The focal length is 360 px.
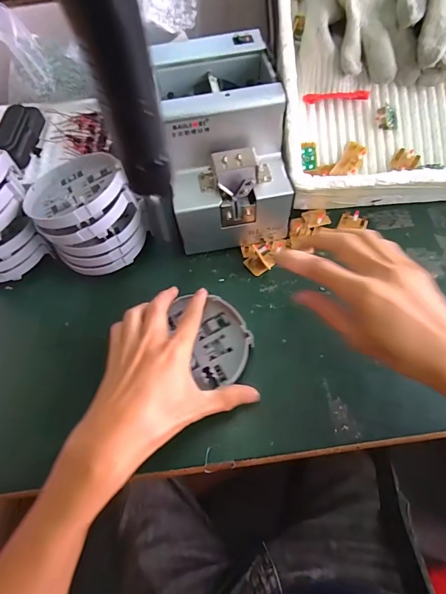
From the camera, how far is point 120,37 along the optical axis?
0.169 m

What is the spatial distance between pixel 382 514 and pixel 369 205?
0.407 m

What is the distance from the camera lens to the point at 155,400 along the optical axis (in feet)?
0.905

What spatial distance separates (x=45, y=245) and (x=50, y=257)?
2.0 cm

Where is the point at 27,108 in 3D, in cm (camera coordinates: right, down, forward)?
(-26.1, -25.2, 48.4)

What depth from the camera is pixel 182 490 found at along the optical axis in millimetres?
565

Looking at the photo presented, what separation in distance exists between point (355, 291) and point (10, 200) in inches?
13.59

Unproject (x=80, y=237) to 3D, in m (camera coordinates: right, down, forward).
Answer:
(-0.142, -0.060, 0.361)

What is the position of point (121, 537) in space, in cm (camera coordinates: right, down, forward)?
(-14.0, 33.2, 49.8)

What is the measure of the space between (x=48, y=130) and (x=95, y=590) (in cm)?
92.4

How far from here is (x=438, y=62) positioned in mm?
417

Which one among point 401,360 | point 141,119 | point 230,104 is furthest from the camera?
point 230,104

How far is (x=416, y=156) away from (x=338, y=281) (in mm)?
251

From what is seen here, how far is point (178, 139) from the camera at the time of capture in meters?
0.350

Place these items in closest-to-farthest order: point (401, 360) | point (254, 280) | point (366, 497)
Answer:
point (401, 360)
point (254, 280)
point (366, 497)

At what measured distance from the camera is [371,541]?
0.460 meters

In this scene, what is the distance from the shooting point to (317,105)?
45.2cm

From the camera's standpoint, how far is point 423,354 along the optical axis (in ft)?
0.866

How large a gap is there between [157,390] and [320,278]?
15.5 centimetres

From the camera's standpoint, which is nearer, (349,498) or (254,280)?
(254,280)

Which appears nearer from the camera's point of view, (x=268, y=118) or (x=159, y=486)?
(x=268, y=118)

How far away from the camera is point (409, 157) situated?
428 mm

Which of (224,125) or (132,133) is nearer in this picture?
(132,133)
